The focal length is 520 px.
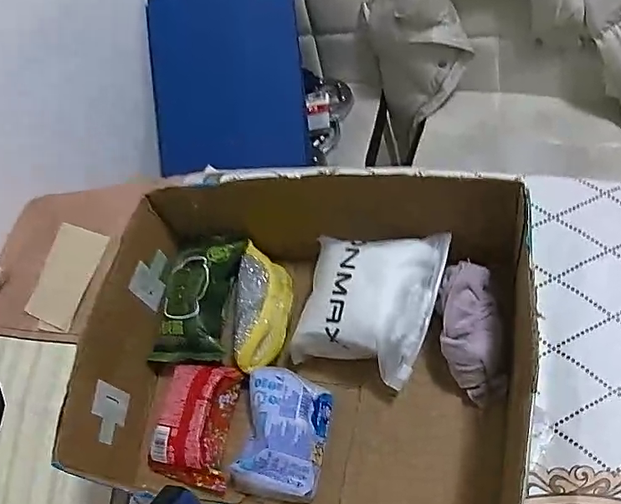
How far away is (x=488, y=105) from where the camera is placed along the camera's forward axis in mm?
929

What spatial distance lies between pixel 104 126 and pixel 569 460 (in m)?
0.868

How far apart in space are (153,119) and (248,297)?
0.691 metres

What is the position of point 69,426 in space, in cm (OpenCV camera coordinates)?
(-19.3, 12.4, 35.4)

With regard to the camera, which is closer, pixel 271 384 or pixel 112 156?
pixel 271 384

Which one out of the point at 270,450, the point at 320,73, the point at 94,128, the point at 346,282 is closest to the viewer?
the point at 270,450

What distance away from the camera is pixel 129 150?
928mm

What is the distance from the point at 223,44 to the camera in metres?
0.915

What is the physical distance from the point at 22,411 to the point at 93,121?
51.7cm

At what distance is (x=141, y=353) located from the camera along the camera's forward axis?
445 mm

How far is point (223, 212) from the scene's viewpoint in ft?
1.467

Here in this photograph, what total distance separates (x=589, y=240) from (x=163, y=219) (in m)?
0.389

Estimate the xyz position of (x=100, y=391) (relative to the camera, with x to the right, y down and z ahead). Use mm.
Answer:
(-178, 106, 393)

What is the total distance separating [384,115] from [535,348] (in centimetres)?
82.6

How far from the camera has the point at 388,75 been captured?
981 mm

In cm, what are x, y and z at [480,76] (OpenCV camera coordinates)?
(31.0, -35.0, 92.1)

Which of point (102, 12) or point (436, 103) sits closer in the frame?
point (102, 12)

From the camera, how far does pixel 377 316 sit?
367mm

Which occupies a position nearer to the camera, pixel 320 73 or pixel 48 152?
pixel 48 152

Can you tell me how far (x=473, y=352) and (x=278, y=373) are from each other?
14.7 cm

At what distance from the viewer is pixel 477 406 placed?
0.359 meters

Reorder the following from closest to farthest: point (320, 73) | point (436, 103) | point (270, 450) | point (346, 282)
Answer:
1. point (270, 450)
2. point (346, 282)
3. point (436, 103)
4. point (320, 73)

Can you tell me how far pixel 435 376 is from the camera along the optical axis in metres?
0.381
